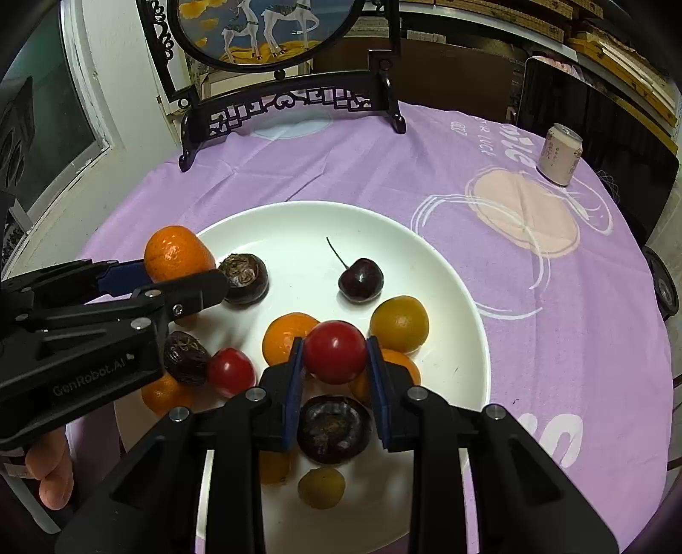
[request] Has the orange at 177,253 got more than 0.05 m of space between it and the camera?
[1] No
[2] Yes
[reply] [2]
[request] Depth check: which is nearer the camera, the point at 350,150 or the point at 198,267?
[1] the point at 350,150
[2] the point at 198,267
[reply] [2]
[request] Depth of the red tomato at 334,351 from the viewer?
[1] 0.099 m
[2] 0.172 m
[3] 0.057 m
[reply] [1]
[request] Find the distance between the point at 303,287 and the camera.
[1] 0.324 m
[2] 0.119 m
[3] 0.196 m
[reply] [3]
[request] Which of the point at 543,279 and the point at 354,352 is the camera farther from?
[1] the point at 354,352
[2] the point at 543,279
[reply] [2]
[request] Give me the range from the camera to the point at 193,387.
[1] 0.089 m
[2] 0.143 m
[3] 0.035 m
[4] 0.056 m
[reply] [2]
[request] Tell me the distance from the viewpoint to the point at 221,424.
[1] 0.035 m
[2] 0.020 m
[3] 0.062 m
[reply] [3]
